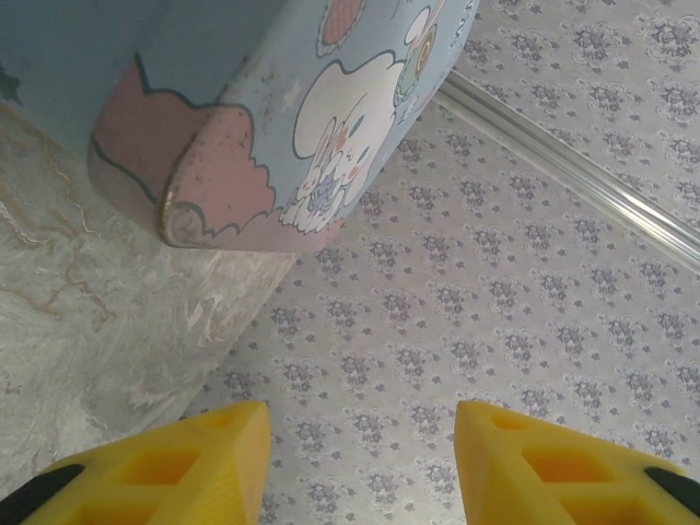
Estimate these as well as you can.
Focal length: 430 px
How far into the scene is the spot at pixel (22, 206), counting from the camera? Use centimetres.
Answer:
14.2 centimetres
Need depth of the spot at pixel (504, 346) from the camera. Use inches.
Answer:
25.4 inches
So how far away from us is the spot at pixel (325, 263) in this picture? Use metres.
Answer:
0.641 metres
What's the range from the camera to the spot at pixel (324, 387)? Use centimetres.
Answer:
60.4 centimetres
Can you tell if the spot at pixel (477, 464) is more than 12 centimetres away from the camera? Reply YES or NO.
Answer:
NO
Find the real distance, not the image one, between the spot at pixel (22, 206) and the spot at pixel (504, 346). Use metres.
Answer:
0.628 metres
